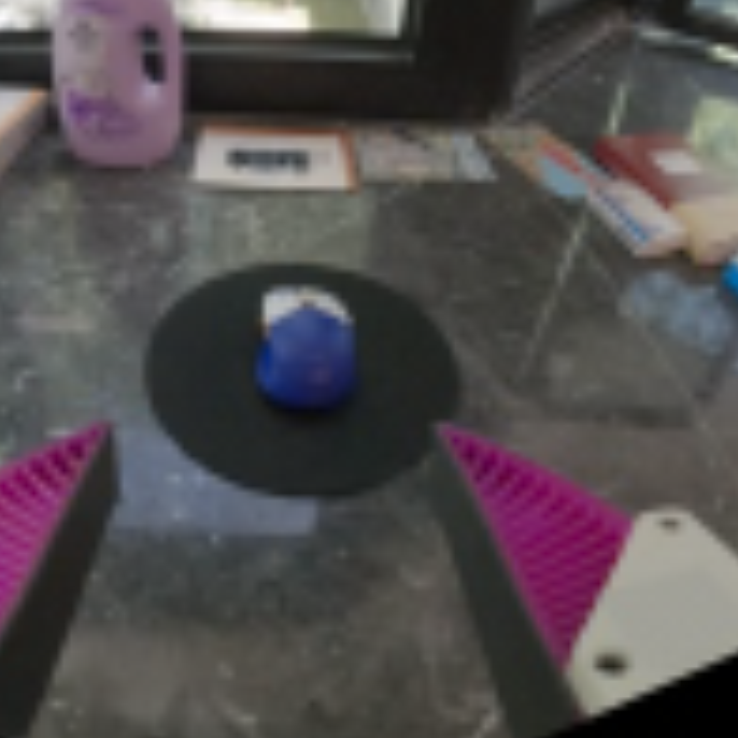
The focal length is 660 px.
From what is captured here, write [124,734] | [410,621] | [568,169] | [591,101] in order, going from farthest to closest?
[591,101], [568,169], [410,621], [124,734]

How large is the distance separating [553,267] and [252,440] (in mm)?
324

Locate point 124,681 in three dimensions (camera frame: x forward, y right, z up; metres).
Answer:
(0.300, -0.116, -0.173)

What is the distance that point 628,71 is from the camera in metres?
0.990

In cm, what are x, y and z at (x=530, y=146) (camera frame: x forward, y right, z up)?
(74.2, 20.0, 25.4)

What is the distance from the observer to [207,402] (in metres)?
0.432

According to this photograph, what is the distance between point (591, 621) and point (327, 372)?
34.0 cm

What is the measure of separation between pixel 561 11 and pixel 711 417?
0.793 meters

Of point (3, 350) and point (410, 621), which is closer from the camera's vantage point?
point (410, 621)

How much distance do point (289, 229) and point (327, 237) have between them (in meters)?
0.035

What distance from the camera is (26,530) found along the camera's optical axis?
102 millimetres

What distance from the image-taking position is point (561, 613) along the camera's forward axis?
9.3 cm

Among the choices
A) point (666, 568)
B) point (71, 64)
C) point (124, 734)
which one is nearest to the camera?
point (666, 568)

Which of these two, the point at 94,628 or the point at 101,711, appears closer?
the point at 101,711

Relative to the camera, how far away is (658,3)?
3.671 ft

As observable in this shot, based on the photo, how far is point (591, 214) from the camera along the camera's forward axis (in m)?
0.657

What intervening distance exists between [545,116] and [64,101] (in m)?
0.602

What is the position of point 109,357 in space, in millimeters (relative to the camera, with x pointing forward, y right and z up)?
(443, -182, 2)

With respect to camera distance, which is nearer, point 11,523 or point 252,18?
point 11,523

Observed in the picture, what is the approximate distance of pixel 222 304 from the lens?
0.494 metres

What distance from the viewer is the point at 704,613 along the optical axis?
8.3 centimetres

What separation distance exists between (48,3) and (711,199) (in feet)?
2.587

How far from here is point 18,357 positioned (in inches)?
16.76
